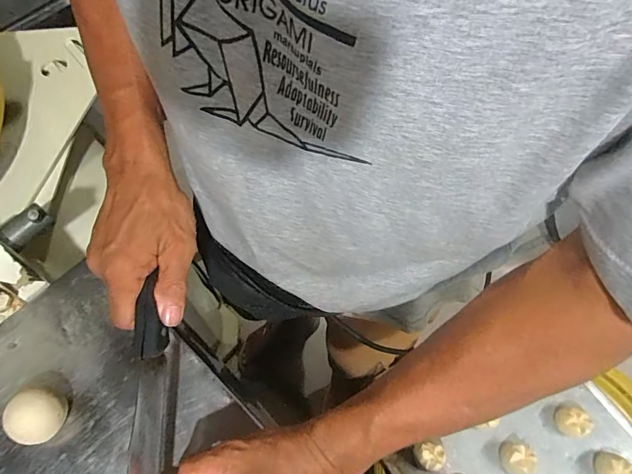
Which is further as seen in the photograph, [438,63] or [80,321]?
[80,321]

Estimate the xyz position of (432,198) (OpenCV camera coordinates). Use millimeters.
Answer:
(60, -20, 225)

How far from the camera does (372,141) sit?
0.210m

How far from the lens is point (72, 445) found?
35.8 cm

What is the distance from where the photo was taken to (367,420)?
30.2 centimetres

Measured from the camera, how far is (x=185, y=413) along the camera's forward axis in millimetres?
371

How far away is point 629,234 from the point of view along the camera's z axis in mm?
199

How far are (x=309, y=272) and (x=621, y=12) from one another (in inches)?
10.71

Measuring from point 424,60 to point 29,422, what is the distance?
39.3 centimetres

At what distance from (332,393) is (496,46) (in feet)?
3.644

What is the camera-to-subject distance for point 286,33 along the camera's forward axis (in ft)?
0.639

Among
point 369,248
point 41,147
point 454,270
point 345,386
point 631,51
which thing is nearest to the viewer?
point 631,51

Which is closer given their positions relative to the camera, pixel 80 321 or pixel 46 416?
pixel 46 416

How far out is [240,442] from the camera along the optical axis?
1.021ft

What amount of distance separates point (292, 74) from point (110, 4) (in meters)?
0.200

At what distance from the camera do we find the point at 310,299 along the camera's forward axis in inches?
14.99

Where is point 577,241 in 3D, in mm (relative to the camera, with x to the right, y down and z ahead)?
(154, 3, 260)

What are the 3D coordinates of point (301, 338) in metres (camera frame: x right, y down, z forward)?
(-0.044, 0.289, 1.219)

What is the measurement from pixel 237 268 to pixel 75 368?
17.5 centimetres

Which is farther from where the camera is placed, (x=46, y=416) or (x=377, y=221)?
(x=46, y=416)

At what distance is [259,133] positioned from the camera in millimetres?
255

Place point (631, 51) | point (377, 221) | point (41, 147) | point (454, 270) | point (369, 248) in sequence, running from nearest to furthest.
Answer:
point (631, 51) < point (377, 221) < point (369, 248) < point (454, 270) < point (41, 147)

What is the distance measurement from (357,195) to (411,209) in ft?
0.102
